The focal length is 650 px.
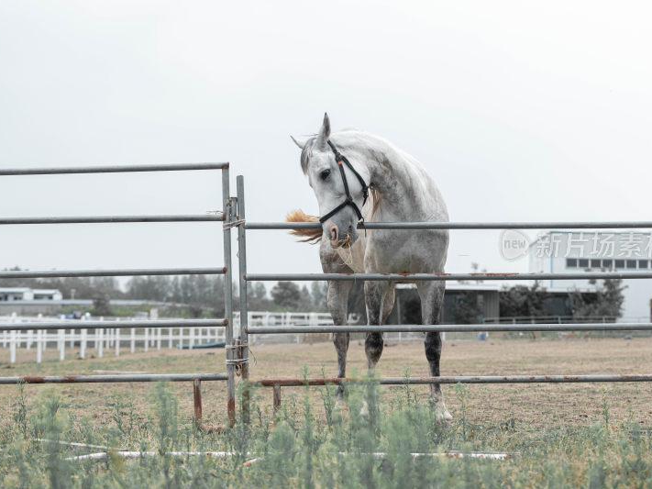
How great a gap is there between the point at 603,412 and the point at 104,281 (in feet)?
154

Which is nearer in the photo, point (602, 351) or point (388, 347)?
point (602, 351)

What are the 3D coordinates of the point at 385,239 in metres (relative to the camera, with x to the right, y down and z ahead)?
(0.43, -0.03, 4.72)

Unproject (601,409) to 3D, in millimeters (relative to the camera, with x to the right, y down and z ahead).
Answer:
(2024, 1214, 4767)

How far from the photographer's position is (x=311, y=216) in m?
5.69

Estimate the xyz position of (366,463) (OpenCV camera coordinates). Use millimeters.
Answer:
(119, 643, 1913)

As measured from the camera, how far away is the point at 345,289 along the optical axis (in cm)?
594

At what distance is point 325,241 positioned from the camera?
590 cm

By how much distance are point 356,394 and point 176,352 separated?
63.8ft

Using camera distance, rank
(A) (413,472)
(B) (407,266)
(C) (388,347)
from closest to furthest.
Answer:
(A) (413,472)
(B) (407,266)
(C) (388,347)

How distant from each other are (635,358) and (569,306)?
3332 cm

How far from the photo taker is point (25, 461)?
2.68 m

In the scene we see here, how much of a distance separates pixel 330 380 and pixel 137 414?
210cm

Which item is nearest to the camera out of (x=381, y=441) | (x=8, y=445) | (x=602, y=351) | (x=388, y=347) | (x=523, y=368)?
(x=381, y=441)

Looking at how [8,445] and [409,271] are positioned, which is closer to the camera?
[8,445]

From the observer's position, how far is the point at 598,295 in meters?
40.1

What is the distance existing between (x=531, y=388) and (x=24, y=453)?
5076mm

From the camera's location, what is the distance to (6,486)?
2208 millimetres

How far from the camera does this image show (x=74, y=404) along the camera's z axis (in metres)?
5.91

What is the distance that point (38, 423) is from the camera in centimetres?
227

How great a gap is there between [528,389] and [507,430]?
3.00 metres

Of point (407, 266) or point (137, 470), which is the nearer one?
point (137, 470)

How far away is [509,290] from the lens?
41.8m
